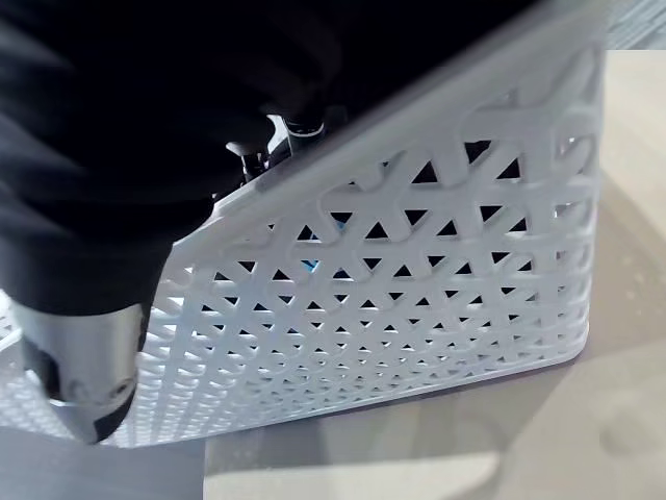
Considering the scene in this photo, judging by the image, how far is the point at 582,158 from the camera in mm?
67

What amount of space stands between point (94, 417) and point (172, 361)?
0.04 m

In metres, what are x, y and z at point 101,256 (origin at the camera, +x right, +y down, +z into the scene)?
(-0.033, -0.001, 0.046)

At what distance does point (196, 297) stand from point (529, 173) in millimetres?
91

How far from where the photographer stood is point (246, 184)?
0.07 m

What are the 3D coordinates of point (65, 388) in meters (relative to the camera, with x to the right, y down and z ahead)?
(-0.053, 0.025, 0.063)

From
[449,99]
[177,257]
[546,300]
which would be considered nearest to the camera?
[449,99]

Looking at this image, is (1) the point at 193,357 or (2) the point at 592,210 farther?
(1) the point at 193,357

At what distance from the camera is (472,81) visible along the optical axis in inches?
2.21

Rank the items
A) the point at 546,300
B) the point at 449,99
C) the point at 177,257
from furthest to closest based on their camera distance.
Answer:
the point at 546,300
the point at 177,257
the point at 449,99

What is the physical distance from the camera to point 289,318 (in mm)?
101

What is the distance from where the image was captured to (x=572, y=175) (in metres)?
0.07

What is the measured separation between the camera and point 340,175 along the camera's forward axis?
0.07 m

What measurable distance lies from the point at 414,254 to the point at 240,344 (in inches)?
2.60

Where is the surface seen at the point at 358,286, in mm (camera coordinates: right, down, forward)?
(10, 8, 94)

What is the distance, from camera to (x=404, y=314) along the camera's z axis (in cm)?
10.3

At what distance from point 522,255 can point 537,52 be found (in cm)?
5.1

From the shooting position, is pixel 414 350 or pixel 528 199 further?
pixel 414 350

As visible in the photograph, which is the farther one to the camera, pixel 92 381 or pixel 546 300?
pixel 546 300

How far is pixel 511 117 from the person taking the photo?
6.1 cm

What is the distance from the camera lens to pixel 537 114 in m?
0.06

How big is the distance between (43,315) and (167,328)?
0.05 metres

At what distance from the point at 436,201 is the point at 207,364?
0.10 m
